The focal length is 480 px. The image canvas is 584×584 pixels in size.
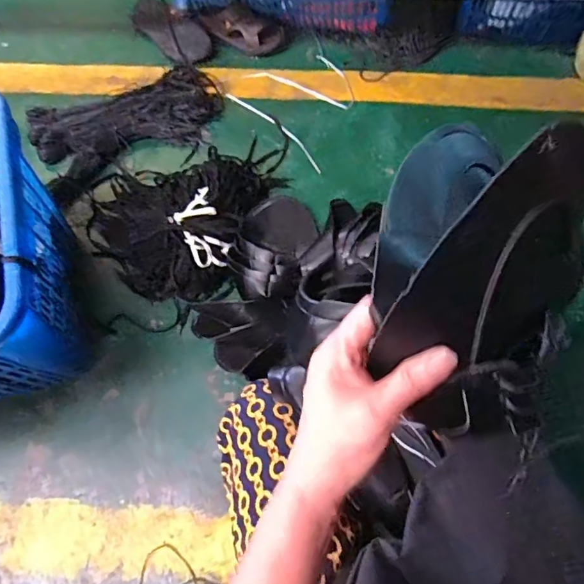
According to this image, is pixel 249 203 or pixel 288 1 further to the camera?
pixel 288 1

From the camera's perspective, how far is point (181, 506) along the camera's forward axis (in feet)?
2.99

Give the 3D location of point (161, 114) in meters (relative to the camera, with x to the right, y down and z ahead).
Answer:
(-0.326, -0.447, 1.208)

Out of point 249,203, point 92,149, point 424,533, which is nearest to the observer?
point 424,533

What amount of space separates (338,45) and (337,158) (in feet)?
1.25

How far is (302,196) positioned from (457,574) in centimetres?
86.9

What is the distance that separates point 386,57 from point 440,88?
0.19m

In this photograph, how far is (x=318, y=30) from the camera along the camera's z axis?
1344 millimetres

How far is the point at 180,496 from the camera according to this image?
92.1 centimetres

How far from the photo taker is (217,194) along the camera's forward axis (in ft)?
3.43

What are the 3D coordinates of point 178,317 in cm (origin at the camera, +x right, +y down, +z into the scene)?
(-24.6, 5.5, 105.5)

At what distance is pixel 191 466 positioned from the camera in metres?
0.95

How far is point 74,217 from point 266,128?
518 millimetres

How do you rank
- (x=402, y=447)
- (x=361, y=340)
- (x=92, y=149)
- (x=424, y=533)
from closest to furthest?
(x=361, y=340) < (x=424, y=533) < (x=402, y=447) < (x=92, y=149)

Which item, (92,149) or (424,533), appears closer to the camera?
(424,533)

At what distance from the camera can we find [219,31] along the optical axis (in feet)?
4.26

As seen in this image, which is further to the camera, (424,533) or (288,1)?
(288,1)

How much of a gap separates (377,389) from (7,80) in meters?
1.40

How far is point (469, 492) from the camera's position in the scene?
42.9 centimetres

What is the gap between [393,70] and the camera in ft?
4.36

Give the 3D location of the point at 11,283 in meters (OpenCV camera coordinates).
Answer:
(-0.391, -0.013, 0.688)

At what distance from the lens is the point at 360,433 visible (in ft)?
0.91

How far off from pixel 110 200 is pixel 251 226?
0.37 meters
